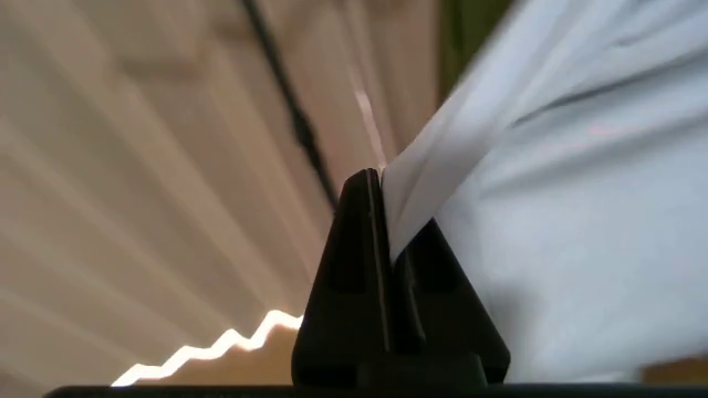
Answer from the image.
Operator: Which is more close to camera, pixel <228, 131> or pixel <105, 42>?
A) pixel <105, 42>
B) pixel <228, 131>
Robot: A
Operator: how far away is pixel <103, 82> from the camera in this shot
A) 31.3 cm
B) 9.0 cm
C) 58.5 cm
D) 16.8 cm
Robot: C
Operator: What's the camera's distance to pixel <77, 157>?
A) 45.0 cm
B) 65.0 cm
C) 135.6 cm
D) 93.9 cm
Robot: B
